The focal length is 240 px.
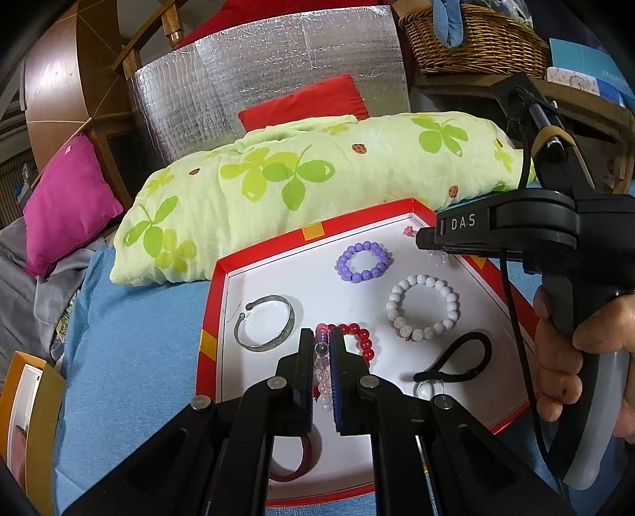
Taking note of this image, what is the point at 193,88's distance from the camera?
23.07 inches

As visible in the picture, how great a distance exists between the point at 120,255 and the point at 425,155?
0.459 metres

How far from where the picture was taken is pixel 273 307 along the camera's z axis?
241 millimetres

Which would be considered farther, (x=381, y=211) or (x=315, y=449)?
(x=381, y=211)

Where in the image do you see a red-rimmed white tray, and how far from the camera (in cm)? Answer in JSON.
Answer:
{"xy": [222, 286], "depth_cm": 27.6}

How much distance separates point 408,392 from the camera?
0.483ft

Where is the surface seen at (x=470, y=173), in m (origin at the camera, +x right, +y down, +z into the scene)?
(0.224, -0.146, 0.283)

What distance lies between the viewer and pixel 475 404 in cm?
12.4

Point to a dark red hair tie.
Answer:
(293, 456)

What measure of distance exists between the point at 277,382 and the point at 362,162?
0.280 m

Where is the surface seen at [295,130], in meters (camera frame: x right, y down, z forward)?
(-0.055, -0.363, 0.544)

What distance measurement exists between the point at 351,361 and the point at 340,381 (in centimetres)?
1.4

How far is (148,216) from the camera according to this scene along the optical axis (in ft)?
0.963

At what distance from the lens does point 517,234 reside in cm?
7.2

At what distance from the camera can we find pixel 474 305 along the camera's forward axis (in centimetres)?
18.3

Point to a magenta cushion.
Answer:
(67, 202)

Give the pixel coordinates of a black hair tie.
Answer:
[456,361]

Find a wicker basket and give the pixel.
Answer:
(472,35)

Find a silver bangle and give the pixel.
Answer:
[264, 328]

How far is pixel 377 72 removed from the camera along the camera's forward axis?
2.088ft

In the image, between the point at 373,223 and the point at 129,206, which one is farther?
the point at 129,206

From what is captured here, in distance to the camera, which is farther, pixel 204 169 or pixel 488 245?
pixel 204 169

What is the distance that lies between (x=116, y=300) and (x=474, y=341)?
52.6 centimetres
